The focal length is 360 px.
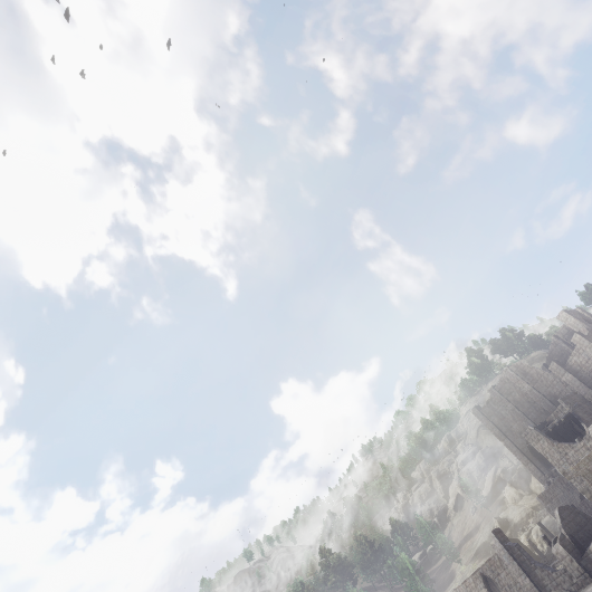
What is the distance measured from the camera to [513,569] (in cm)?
3517

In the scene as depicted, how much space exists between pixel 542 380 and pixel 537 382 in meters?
0.72

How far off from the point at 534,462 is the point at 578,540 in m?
21.2

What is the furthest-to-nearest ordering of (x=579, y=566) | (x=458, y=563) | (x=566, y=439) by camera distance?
(x=458, y=563) > (x=566, y=439) > (x=579, y=566)

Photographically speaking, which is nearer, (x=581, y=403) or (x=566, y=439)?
(x=581, y=403)

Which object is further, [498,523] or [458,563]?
[458,563]

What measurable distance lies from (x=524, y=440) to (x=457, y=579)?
44.4 metres

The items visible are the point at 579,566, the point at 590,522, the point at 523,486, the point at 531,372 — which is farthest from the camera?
the point at 523,486

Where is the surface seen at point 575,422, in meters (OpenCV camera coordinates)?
(36.44, 16.35, 46.68)

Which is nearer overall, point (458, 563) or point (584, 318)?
point (584, 318)

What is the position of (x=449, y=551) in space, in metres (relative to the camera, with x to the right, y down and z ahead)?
(32.45, 53.46, 77.54)

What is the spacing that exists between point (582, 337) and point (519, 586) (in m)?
28.6

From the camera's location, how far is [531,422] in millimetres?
51135

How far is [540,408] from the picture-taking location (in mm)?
50279

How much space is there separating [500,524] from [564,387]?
40.4m

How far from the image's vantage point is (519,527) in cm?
6899

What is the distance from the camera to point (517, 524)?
69225 millimetres

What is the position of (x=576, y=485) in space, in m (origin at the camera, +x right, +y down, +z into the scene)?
(30.34, 20.29, 39.06)

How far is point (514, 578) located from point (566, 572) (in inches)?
225

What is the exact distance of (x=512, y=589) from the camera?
3572cm

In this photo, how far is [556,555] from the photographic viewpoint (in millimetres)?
31635

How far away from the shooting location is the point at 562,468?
40.1m

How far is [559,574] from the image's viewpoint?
32.0 m
